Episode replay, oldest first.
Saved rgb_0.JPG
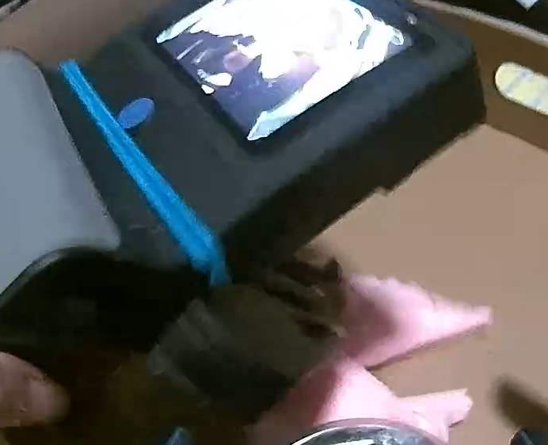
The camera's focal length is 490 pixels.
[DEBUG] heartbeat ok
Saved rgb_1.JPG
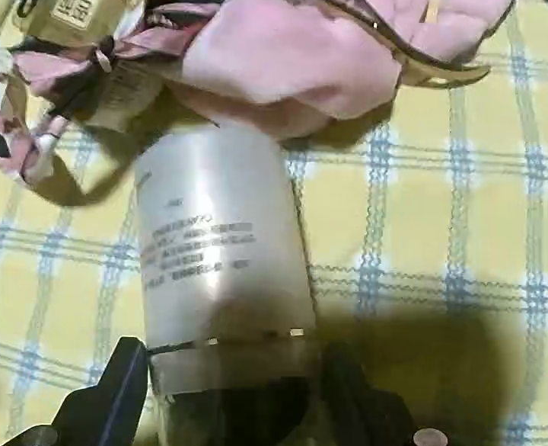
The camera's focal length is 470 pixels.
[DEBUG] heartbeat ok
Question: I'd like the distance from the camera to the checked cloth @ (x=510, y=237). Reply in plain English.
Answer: 0.145 m.

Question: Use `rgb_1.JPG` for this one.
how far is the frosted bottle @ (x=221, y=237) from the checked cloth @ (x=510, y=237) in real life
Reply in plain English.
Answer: They're about 0.099 m apart.

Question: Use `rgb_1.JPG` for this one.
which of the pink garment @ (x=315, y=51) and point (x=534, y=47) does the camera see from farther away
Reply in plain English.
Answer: I think point (x=534, y=47).

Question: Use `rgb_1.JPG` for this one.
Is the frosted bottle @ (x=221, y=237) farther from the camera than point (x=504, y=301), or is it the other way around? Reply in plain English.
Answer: It would be point (x=504, y=301).

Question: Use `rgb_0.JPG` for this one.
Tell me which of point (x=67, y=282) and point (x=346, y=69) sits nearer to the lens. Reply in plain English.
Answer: The closer one is point (x=67, y=282).

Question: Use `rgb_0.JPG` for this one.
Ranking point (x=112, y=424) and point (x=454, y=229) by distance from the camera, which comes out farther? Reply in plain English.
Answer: I'd go with point (x=454, y=229).

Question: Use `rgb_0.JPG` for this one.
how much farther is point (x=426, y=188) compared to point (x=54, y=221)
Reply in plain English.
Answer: It's 0.235 m deeper.

